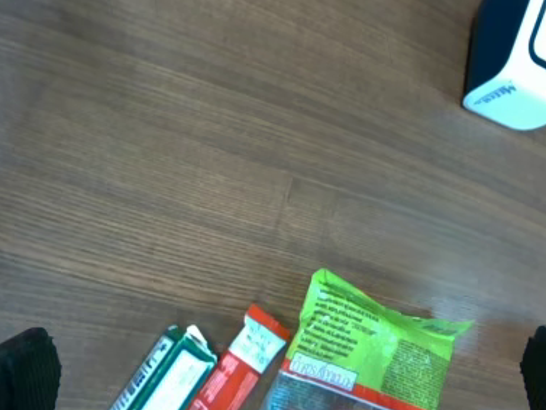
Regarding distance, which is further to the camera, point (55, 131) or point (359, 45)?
point (359, 45)

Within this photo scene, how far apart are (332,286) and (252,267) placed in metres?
0.053

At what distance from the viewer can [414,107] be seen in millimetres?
377

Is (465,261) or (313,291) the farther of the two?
(465,261)

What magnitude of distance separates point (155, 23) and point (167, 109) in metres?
0.056

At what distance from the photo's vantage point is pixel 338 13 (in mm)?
356

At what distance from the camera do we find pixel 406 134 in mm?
370

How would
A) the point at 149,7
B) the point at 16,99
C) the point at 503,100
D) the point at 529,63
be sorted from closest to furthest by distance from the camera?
the point at 16,99, the point at 149,7, the point at 529,63, the point at 503,100

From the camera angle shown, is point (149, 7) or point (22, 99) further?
point (149, 7)

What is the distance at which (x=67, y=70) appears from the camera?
0.277 metres

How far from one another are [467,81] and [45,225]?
1.125 feet

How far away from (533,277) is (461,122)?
154 millimetres

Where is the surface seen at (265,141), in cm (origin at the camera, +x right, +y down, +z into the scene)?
(-0.5, -4.4, 32.3)

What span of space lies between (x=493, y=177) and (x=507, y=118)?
0.053 meters

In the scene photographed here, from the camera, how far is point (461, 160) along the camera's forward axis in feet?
1.282

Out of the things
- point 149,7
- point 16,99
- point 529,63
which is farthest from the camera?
point 529,63

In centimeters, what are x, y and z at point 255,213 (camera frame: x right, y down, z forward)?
(-1.1, 0.6, 31.5)

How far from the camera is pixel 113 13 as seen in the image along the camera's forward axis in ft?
0.953

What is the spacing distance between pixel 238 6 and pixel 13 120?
0.162 m

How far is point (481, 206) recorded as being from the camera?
39.5 cm

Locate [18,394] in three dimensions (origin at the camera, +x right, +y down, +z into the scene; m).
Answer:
(-0.045, 0.033, 0.085)

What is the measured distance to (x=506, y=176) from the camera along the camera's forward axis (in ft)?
1.345

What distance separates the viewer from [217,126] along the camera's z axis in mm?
310
